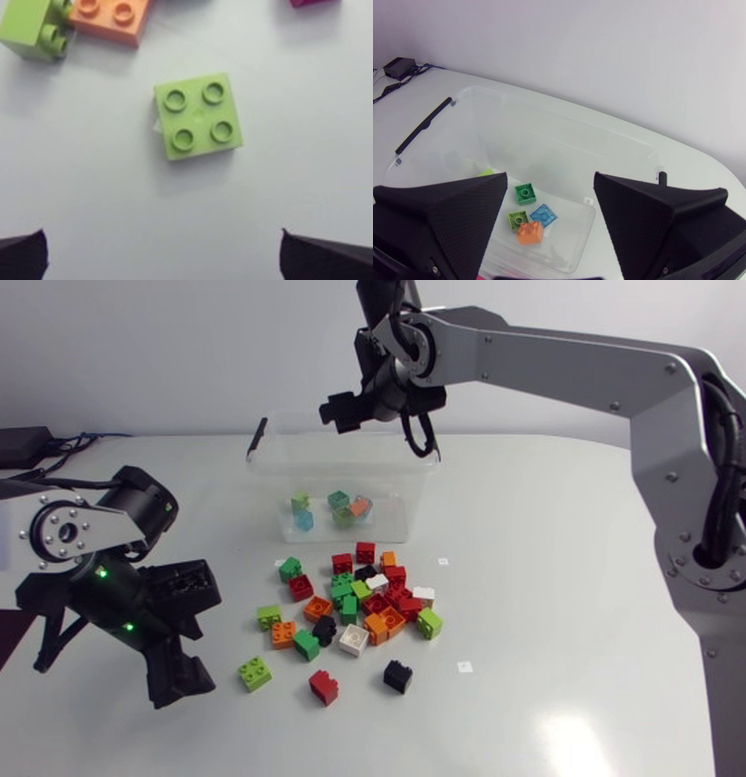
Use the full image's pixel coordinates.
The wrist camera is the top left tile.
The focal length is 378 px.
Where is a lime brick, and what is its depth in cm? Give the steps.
Pixel: (195, 117)
Endpoints: (157, 125), (235, 109)
Size in pixels = sqrt((235 - 157)**2 + (125 - 109)**2) = 80 px
Real size ~ 3.3 cm
Depth = focal length * real size / size in pixels = 378 * 3.3 / 80 = 15.6 cm
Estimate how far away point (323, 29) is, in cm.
17.4
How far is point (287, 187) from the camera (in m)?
0.171
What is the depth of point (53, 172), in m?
0.171
